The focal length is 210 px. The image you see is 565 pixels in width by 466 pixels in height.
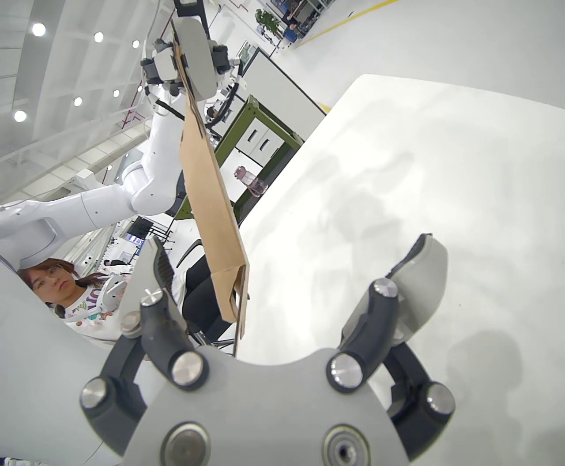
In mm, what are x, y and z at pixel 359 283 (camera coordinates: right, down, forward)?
(105, 87, 272)

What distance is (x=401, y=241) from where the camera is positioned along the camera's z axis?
250 millimetres

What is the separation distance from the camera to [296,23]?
397.1 cm

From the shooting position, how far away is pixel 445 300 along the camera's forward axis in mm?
187

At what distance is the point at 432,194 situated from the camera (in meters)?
0.244

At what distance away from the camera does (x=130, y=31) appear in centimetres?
417.1

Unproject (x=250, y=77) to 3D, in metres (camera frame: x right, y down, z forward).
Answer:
(-0.199, -0.920, 1.359)

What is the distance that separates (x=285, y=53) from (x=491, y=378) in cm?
583.0

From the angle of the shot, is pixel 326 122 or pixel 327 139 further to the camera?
pixel 326 122

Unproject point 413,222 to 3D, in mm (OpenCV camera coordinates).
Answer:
(162, 5, 249)

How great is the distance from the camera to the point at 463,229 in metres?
0.201

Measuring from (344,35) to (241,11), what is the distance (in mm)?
3514

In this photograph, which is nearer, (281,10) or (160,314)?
(160,314)

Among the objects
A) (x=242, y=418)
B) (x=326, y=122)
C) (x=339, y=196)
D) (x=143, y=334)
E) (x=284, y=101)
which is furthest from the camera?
(x=284, y=101)

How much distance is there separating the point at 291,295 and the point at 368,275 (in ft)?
0.508

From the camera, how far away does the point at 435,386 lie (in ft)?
0.205

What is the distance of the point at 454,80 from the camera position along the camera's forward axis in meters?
1.039

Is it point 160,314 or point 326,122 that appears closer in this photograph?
point 160,314

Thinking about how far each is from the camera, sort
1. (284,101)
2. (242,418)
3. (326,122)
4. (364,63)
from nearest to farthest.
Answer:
(242,418) < (326,122) < (284,101) < (364,63)

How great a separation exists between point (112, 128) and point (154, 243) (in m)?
7.018

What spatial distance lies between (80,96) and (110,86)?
33.03 inches

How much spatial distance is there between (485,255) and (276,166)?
976mm

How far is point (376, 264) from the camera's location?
0.264 m
